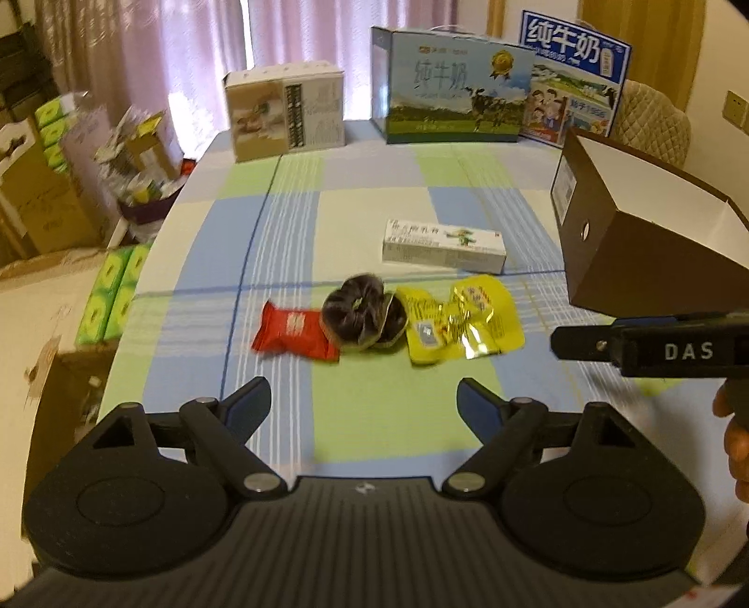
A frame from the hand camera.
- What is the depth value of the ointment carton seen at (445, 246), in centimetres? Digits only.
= 33.7
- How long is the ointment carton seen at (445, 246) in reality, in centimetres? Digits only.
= 12.6
